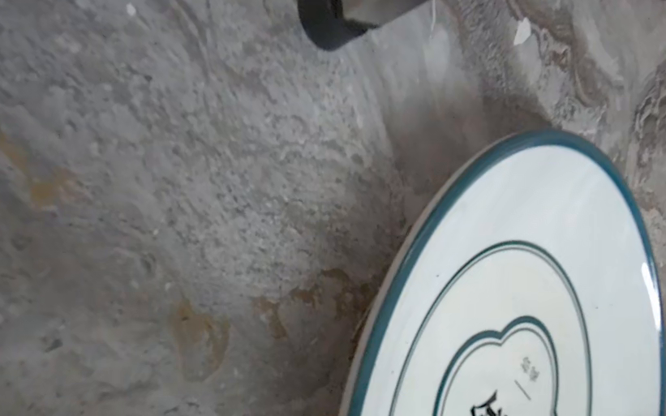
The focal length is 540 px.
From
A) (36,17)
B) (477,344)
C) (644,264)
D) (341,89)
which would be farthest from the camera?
(644,264)

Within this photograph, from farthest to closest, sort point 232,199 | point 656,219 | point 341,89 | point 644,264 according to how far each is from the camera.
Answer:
point 656,219
point 644,264
point 341,89
point 232,199

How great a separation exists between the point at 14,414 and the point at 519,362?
0.15 meters

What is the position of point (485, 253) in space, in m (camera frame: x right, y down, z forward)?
(0.047, 0.014, 0.167)

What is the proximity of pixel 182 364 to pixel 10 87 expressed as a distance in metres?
0.06

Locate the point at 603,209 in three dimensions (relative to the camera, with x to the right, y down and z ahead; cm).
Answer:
(9.9, 0.2, 20.1)

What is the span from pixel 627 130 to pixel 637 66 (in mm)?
29

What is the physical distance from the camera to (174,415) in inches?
4.25

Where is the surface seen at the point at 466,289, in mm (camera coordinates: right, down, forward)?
(40, 24, 163)

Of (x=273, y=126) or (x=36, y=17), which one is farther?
(x=273, y=126)

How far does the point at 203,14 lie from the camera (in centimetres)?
12.1

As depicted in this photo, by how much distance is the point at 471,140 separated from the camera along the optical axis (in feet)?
0.59

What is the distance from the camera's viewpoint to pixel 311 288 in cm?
13.4

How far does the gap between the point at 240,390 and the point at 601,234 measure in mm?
151

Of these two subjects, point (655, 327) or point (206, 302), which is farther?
point (655, 327)

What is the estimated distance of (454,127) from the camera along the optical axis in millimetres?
176

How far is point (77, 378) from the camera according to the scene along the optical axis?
0.319 feet

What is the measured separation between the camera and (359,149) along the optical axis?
148mm

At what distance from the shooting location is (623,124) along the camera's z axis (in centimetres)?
25.8

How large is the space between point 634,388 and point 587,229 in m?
0.09

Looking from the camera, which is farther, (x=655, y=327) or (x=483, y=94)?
(x=655, y=327)

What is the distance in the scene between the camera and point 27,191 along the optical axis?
0.315 feet
